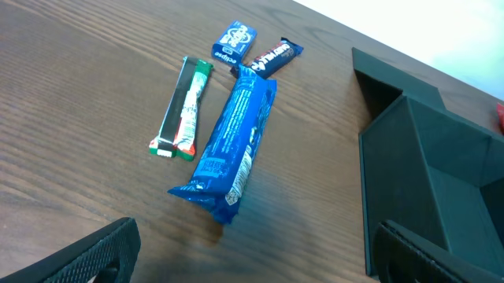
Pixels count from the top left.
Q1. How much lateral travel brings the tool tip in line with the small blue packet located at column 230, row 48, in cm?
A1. Looks like 3.0 cm left.

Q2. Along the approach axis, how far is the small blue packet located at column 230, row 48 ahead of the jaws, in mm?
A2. 271 mm or so.

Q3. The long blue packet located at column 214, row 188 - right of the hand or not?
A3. No.

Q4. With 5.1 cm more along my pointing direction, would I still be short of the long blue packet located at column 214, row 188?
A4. Yes.

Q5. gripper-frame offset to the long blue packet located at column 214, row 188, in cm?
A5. It's 2.8 cm left, 3.9 cm down and 8.0 cm forward in the gripper's frame.

